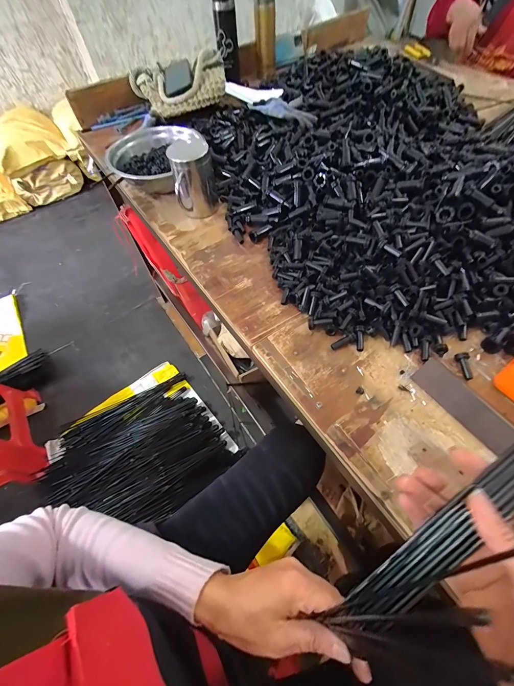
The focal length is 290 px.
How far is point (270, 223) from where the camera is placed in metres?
0.570

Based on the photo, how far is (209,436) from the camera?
1.019 meters

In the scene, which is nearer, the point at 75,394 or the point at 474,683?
the point at 474,683

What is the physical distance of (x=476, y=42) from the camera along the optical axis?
874mm

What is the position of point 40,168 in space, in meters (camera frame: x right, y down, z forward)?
(-1.244, -1.001, 1.673)

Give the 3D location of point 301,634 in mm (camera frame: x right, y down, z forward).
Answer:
(38, 247, 247)

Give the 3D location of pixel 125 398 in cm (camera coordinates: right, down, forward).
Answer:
(-53.3, 22.4, 118.0)

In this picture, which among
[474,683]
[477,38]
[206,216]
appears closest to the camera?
[474,683]

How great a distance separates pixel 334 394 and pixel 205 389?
0.876 meters

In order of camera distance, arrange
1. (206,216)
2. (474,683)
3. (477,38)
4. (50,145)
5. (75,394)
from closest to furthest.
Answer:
(474,683) → (206,216) → (477,38) → (75,394) → (50,145)

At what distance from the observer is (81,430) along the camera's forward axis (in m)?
1.109

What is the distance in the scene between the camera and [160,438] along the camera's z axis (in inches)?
39.66

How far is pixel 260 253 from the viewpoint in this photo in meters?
0.555

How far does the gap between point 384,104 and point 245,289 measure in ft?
1.998

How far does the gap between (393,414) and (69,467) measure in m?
1.046

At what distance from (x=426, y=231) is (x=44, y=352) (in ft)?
4.852

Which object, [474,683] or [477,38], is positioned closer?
[474,683]

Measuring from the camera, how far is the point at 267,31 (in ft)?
2.845

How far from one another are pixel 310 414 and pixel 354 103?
31.18 inches

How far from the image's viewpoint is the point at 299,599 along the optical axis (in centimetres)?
25.2

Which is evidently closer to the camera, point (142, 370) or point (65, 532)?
point (65, 532)

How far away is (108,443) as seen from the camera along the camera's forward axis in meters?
1.019

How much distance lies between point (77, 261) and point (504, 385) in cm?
186.5
